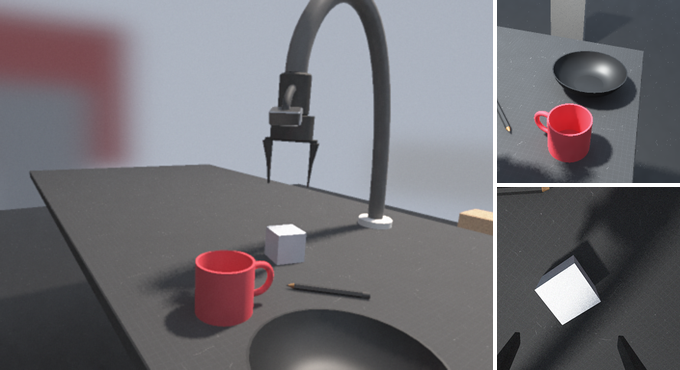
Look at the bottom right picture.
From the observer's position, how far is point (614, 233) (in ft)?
0.874

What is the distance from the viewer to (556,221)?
25.3 cm

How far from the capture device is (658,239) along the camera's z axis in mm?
276

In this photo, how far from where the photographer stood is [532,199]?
0.241 m

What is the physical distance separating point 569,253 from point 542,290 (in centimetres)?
7.8

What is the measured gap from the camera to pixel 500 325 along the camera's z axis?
0.292 m

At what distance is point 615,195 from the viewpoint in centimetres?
25.2

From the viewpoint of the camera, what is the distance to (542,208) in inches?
9.68

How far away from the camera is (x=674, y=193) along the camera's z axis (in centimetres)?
25.9

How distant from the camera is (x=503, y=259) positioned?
0.260 metres

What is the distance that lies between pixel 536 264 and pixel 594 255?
3.58 inches

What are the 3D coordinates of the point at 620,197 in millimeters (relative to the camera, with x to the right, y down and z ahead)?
(43, -112, 253)

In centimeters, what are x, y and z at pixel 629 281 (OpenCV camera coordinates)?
(6.3, 0.5, 29.1)

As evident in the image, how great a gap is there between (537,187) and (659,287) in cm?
23.4

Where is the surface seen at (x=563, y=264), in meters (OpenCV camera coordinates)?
(-0.035, -0.019, 0.247)
